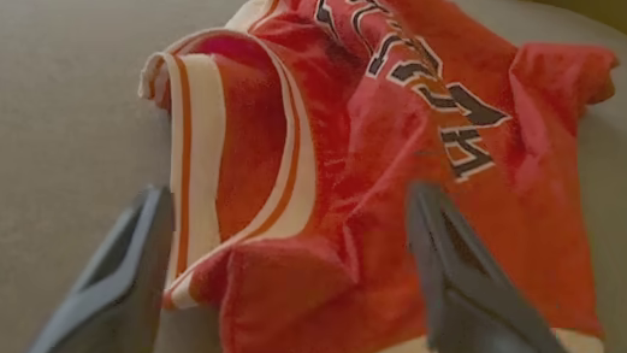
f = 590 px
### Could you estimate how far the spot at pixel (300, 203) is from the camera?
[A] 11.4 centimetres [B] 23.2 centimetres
B

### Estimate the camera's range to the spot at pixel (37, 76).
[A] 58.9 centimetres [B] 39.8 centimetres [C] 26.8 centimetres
C

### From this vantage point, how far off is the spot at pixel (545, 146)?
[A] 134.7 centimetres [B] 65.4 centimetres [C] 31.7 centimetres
C

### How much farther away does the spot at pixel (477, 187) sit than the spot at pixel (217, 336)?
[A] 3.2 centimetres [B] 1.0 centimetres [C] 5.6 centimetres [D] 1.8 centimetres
C

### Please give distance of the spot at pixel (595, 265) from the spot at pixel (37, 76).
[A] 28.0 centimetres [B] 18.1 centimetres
A

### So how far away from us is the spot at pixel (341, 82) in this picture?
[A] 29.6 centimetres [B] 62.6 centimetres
A

